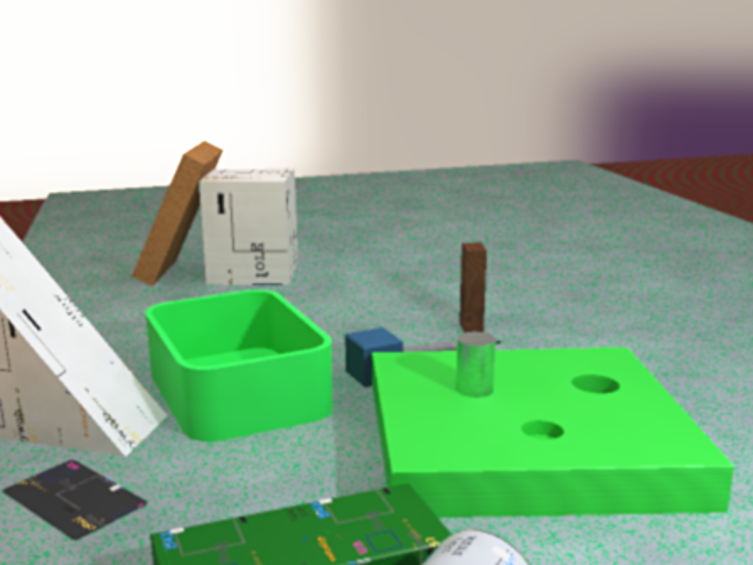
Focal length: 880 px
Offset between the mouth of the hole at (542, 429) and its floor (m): 0.010 meters
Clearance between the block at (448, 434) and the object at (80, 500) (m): 0.151 meters
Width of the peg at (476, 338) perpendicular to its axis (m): 0.026 meters
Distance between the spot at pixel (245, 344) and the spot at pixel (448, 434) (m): 0.267 meters
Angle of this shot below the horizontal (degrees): 18 degrees
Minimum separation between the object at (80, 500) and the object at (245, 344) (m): 0.073 meters
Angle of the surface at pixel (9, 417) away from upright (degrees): 0 degrees
